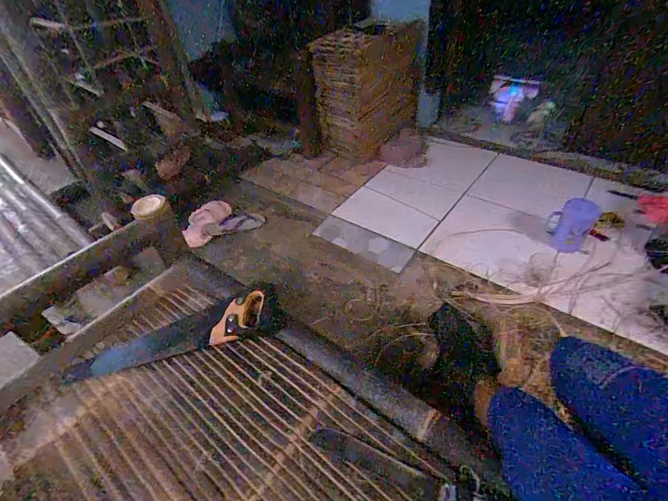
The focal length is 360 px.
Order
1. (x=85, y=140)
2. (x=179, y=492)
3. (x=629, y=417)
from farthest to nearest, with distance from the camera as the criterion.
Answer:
(x=85, y=140) → (x=629, y=417) → (x=179, y=492)

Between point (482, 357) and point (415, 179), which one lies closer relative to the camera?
point (482, 357)

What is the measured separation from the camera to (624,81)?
56.9cm

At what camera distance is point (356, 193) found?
1.38 meters

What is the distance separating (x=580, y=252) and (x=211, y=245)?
1232 millimetres

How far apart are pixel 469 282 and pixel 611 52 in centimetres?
68.5

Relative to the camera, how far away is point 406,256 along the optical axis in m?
1.17

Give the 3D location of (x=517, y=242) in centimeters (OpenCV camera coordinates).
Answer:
(58.4, -2.7, 114.3)

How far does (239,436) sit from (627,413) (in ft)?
2.74

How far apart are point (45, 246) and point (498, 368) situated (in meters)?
1.58

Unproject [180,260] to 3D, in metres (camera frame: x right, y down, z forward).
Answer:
(-0.370, 0.024, 0.861)

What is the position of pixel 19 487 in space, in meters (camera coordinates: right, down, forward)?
(-0.472, 0.356, 0.538)

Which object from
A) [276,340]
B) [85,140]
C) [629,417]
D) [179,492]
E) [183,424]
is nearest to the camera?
[179,492]

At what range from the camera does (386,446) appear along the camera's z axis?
21.83 inches

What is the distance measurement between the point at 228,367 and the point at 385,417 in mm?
296

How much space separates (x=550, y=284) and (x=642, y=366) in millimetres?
278

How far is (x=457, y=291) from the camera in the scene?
104.6 cm

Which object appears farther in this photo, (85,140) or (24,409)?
(85,140)

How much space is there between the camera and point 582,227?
1.14 meters

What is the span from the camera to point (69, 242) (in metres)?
1.35

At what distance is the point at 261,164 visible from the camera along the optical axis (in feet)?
4.17

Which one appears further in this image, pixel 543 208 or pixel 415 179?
pixel 415 179

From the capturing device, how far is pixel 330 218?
4.193 ft
